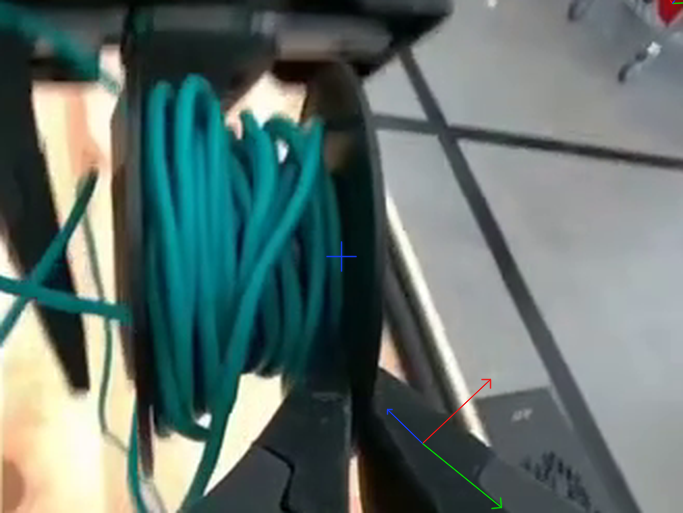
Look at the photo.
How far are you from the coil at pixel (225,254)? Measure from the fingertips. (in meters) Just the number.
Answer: 0.031
